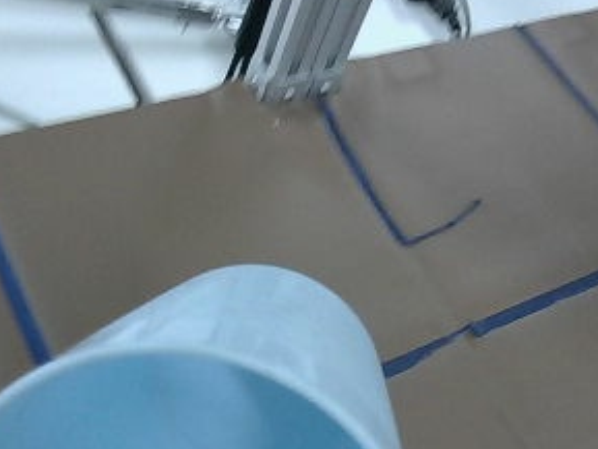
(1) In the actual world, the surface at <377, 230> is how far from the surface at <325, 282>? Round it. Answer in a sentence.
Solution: Between the surface at <377, 230> and the surface at <325, 282>, the distance is 6 centimetres.
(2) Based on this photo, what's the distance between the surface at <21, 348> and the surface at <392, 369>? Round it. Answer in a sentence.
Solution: A straight line from the surface at <21, 348> to the surface at <392, 369> would be 22 centimetres long.
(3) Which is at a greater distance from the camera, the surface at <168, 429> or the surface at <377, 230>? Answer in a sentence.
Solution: Of the surface at <168, 429> and the surface at <377, 230>, the one farther from the camera is the surface at <377, 230>.
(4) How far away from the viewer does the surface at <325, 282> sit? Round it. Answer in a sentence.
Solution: From the lens, the surface at <325, 282> is about 61 centimetres away.
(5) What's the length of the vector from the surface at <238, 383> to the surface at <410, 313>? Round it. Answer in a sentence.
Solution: A string stretched from the surface at <238, 383> to the surface at <410, 313> would measure 40 centimetres.
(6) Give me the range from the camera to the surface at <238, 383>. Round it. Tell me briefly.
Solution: The depth of the surface at <238, 383> is 22 centimetres.
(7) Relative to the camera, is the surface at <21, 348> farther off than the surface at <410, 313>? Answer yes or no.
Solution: No.
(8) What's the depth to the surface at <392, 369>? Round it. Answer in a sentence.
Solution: Looking through the camera, the surface at <392, 369> is about 59 centimetres away.
